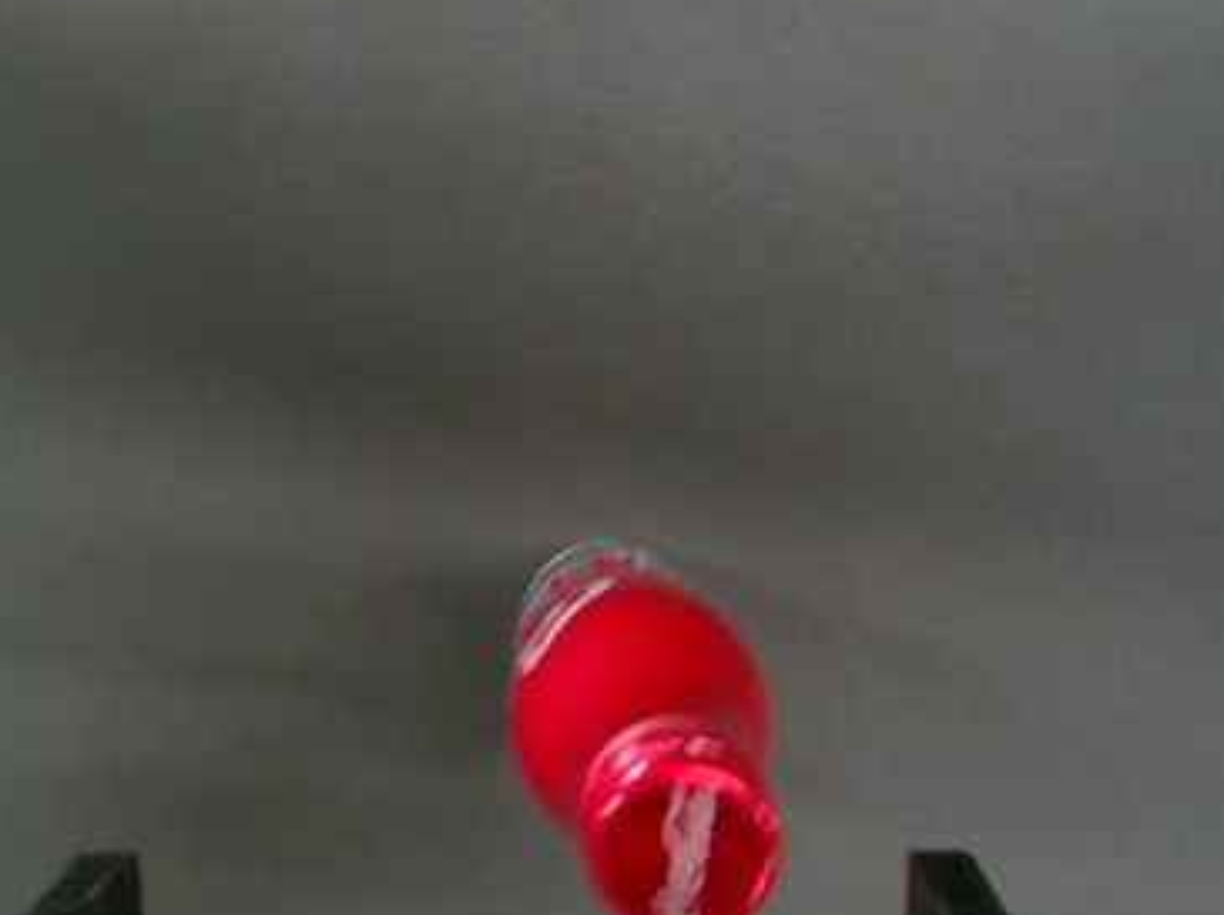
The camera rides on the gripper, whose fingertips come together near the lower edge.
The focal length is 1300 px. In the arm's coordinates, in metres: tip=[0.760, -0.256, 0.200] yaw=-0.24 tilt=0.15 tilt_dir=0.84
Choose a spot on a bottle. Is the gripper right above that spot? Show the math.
Bottle: at (642, 739)
Spot straight below the gripper: (510, 716)
Gap right in the picture ≈ 0.020 m
Gap up in the picture ≈ 0.007 m
Picture right, in the arm's axes = (cos(yaw), sin(yaw)) = (cos(-0.24), sin(-0.24)) = (0.971, -0.238)
Picture up, in the arm's axes = (-sin(yaw), cos(yaw)) = (0.238, 0.971)
Move = gap right * picture right + gap up * picture up = 0.020 * (0.971, -0.238) + 0.007 * (0.238, 0.971) = (0.021, 0.002) m
Goal = tip + move = (0.760, -0.256) + (0.021, 0.002) = (0.781, -0.254) m
Length of the move = sqrt(0.021^2 + 0.002^2) = 0.021 m
Lined up (within 0.02 m)? 0.021 >= 0.02, so no
